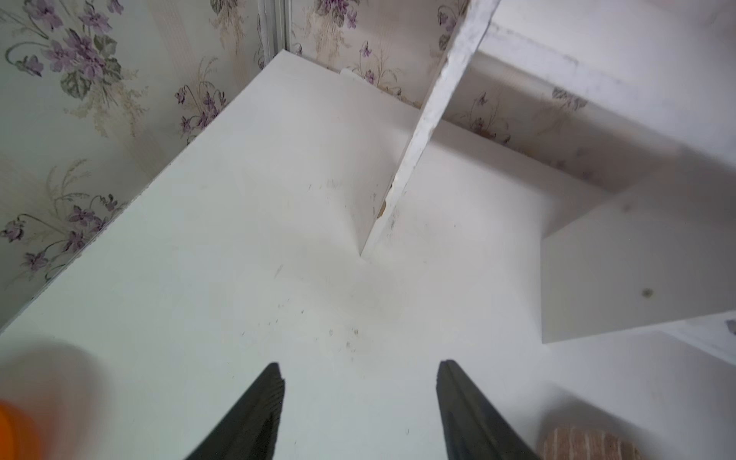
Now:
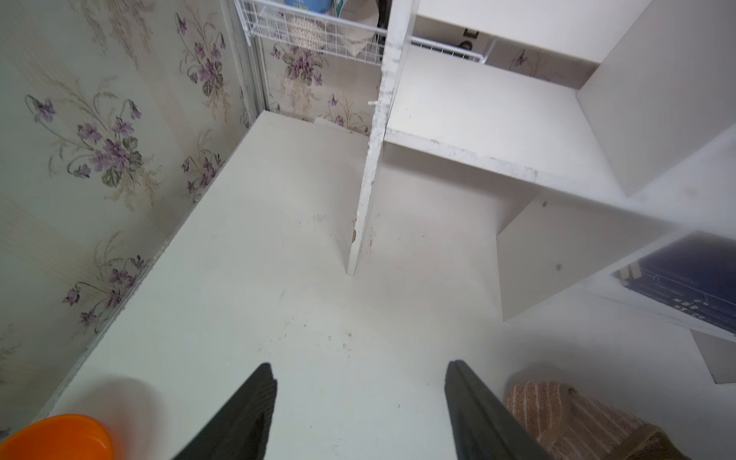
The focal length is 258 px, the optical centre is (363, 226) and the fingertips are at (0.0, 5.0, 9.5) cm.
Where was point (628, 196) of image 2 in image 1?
out of view
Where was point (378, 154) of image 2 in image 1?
[457, 78]
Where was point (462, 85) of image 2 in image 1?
[586, 7]
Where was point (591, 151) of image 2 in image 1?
out of view
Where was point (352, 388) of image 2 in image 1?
[352, 401]
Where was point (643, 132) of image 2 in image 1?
out of view
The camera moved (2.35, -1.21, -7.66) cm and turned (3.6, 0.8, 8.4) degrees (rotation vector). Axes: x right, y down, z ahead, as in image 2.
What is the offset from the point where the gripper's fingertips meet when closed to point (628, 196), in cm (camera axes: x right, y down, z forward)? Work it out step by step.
In image 1: out of view, so can't triangulate
Estimated depth: about 18.6 cm
Right of the camera = (x - centre x) * depth / focal length = (628 - 363) * 18.6 / 258 = 19.1 cm
Down from the camera = (y - centre y) * depth / focal length = (196 - 226) * 18.6 / 258 = -2.2 cm
From the fingertips = (right, down, depth) - fingertips = (19.1, -2.2, 18.6) - (0.0, 5.0, 9.5) = (19.1, -7.2, 9.1) cm
Would closing now pinch that exact spot? no
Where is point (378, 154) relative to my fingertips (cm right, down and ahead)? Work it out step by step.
In image 1: (457, 78)
Lens distortion: small
Without the rotation = (457, 78) rotated by (-3.6, -0.8, -8.4) degrees = (429, 88)
Disparity in y = 88 - 154 = -66 px
Pixels from centre = 88 - 226 = -138 px
Depth = (focal length * move down - pixels from centre * move ahead) / disparity = (258 * (-1.21) - (-138) * (-7.66)) / (-66) = (-312.18 - 1057.08) / (-66) = -1369.26 / (-66) = 20.7 cm
Right of the camera: about 1.2 cm
Down from the camera: about -5.4 cm
From the fingertips = (right, down, depth) - fingertips = (1.2, -5.4, 20.7) - (0.0, 5.0, 9.5) = (1.2, -10.4, 11.2) cm
Would closing now pinch that exact spot? no
